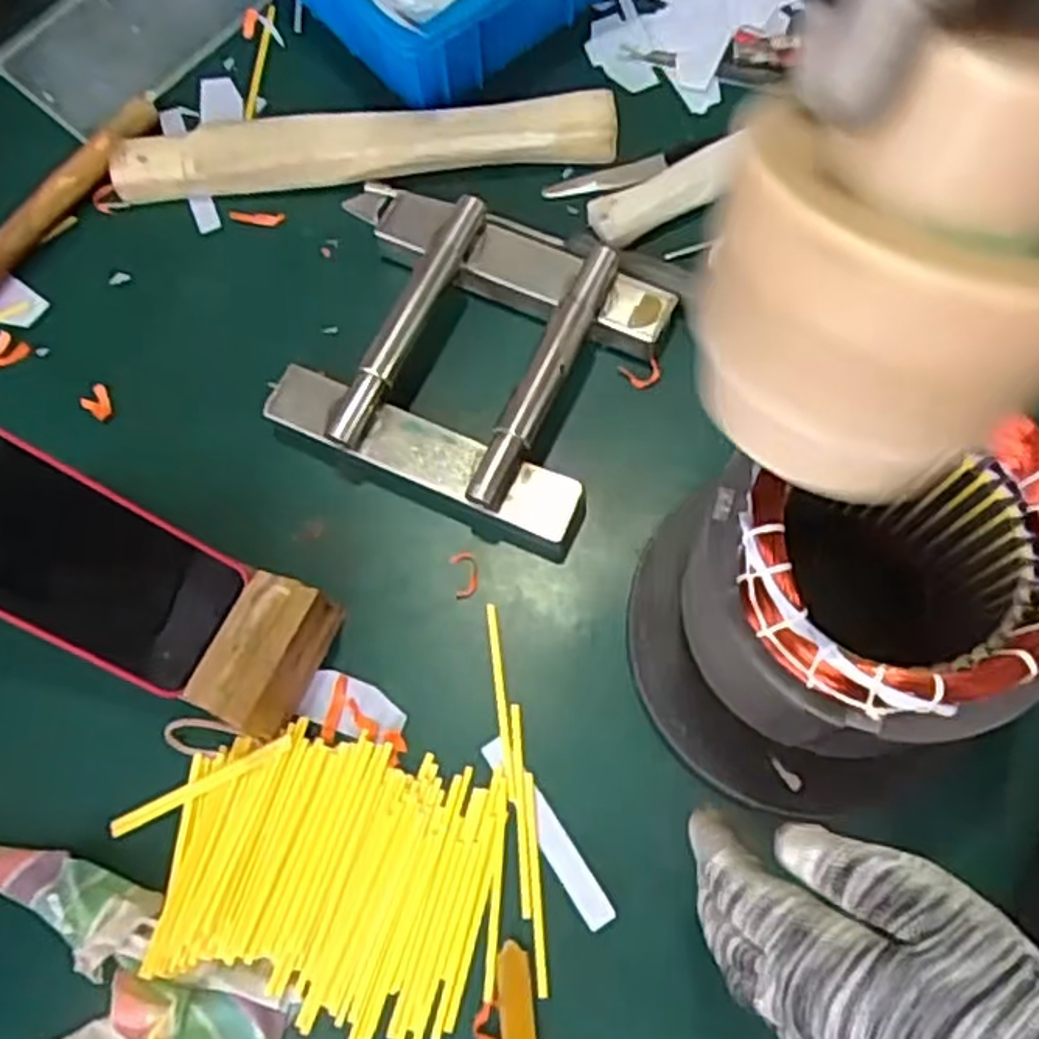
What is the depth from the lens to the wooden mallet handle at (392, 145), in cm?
60.8
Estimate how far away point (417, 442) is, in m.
0.540
